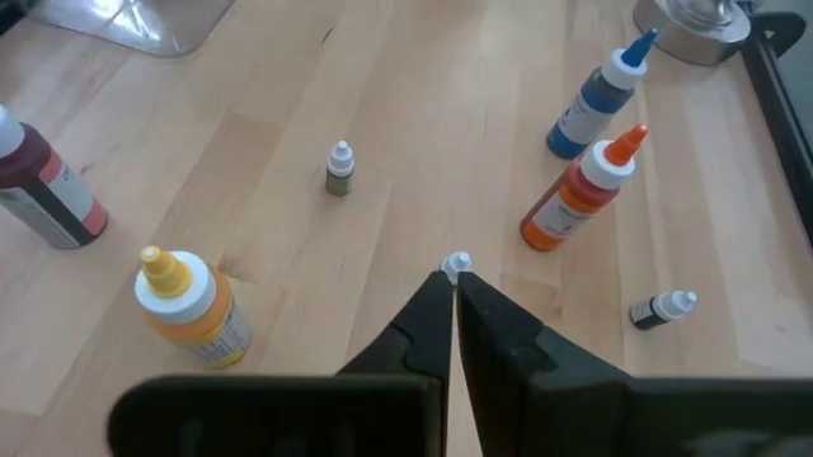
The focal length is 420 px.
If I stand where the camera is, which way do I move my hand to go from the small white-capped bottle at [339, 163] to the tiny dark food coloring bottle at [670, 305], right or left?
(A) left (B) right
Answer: B
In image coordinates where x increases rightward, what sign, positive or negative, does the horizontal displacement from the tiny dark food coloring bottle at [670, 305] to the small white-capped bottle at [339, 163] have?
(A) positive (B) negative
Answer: B
